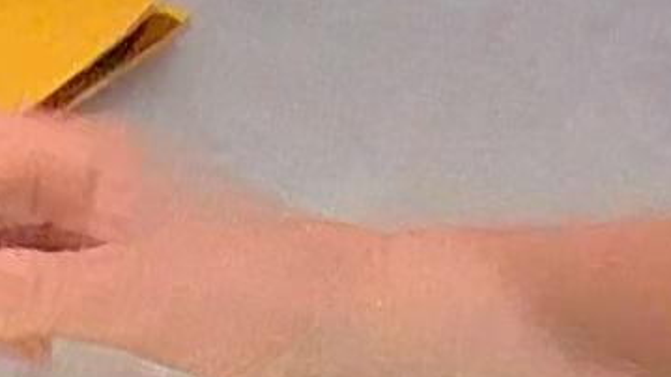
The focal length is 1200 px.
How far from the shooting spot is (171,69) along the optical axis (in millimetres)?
545

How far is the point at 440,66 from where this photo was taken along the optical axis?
1.847 feet

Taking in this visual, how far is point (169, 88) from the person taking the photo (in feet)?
1.797

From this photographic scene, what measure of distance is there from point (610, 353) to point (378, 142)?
264mm

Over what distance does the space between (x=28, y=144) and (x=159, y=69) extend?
0.253m

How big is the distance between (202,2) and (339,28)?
0.065 m

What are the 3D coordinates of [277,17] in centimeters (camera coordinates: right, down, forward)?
(-2.7, -7.9, 55.2)

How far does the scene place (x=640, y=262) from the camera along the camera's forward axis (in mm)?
332

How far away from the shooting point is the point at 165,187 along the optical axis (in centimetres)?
30.8

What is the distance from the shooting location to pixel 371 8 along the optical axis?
1.817ft

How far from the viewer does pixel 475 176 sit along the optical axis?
577mm

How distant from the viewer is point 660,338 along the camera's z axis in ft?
1.077

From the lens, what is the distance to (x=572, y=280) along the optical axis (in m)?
0.326

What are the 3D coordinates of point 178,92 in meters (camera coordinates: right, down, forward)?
(-0.072, -0.045, 0.550)

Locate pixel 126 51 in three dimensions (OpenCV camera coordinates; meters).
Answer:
(-0.094, -0.062, 0.534)

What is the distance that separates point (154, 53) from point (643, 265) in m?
0.278

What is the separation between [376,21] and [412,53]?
0.073 ft
